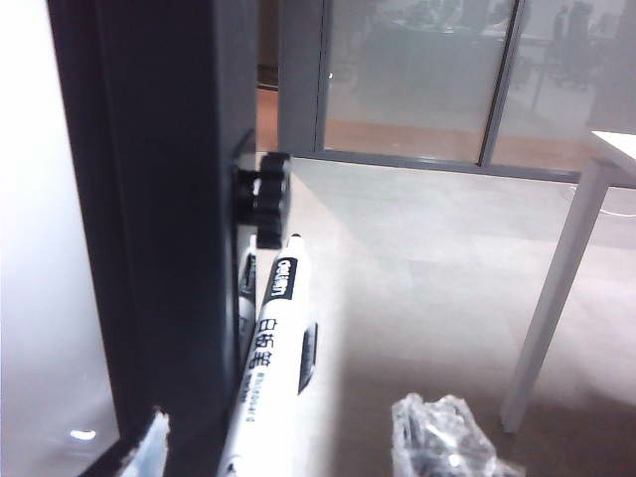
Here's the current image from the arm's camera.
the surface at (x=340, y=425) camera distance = 1.16 meters
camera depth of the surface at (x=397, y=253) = 1.96 meters
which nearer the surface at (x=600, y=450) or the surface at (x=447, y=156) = The surface at (x=600, y=450)
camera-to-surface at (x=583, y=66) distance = 2.61 meters
